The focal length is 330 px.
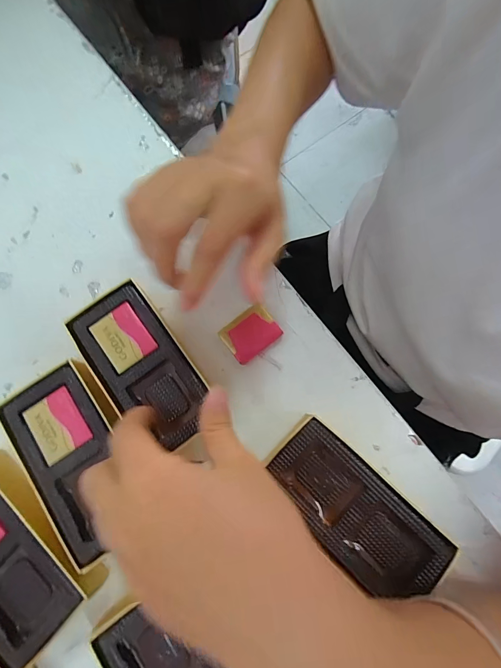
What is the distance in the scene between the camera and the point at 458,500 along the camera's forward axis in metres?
0.231

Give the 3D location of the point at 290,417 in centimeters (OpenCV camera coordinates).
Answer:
(2.9, 6.1, 24.0)

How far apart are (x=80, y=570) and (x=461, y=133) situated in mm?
329

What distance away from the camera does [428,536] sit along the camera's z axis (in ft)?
0.642

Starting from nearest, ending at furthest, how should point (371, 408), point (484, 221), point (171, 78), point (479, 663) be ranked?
1. point (479, 663)
2. point (484, 221)
3. point (371, 408)
4. point (171, 78)

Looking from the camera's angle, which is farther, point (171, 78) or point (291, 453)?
point (171, 78)

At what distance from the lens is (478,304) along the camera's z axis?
0.708ft

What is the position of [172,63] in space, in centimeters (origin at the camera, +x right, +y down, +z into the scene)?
(-12.2, -42.2, 51.7)

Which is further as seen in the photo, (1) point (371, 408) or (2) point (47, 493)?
(1) point (371, 408)

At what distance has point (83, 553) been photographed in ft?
0.641

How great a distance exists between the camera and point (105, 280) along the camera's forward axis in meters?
0.263

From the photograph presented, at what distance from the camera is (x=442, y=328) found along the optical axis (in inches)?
9.64

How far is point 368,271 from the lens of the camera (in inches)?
12.22

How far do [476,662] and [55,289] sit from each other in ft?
1.055

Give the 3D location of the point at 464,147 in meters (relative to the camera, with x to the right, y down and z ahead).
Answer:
(0.119, -0.104, 0.185)

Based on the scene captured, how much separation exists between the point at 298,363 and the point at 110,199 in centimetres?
20.5

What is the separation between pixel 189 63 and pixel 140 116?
12.61 inches

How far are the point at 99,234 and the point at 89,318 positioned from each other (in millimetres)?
85

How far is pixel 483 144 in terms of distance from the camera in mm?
176

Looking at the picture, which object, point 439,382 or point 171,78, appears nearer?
point 439,382

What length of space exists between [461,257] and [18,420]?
300 mm

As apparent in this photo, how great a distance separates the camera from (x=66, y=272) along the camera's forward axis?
26.5 cm

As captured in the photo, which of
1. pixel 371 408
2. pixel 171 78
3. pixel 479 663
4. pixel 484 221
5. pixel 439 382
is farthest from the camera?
pixel 171 78
